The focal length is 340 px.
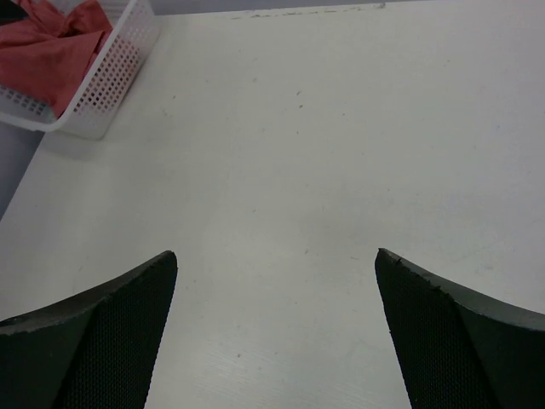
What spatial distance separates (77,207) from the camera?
61.5 centimetres

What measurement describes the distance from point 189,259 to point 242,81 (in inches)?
12.51

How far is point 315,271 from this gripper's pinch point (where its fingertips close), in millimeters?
297

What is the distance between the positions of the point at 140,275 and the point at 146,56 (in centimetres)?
70.2

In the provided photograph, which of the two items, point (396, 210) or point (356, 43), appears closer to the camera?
point (396, 210)

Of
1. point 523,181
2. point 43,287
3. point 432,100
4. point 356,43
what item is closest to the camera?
point 523,181

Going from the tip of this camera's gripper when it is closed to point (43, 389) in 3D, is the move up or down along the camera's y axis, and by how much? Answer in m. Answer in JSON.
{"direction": "down", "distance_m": 0.018}

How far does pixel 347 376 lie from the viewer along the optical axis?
384 millimetres

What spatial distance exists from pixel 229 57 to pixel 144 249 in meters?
0.37

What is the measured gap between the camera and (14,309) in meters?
0.58

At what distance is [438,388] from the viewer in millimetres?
94

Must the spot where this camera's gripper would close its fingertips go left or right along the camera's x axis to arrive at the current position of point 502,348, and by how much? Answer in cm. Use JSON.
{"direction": "right", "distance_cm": 4.6}

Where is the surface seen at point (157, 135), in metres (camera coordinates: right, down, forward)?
(-0.223, -0.135, 0.608)

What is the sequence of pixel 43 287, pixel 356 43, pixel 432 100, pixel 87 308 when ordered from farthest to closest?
pixel 43 287 > pixel 356 43 > pixel 432 100 > pixel 87 308

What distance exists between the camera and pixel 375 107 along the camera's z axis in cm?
48.5

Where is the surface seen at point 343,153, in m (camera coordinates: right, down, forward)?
(0.092, -0.080, 0.478)

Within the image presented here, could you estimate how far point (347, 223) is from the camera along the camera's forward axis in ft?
1.45

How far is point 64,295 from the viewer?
557 mm

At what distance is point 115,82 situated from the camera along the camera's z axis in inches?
24.68

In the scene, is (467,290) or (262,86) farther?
(262,86)

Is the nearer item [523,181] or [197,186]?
[523,181]

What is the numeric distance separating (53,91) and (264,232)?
564mm

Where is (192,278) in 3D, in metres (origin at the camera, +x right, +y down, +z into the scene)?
(-0.128, 0.100, 0.490)

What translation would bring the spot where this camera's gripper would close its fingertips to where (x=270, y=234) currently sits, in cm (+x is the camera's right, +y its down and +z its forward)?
(-1.1, 1.7, 32.4)

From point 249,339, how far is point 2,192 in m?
0.64

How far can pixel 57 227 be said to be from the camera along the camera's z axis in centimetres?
61.5

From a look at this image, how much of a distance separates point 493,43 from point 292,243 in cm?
39.4
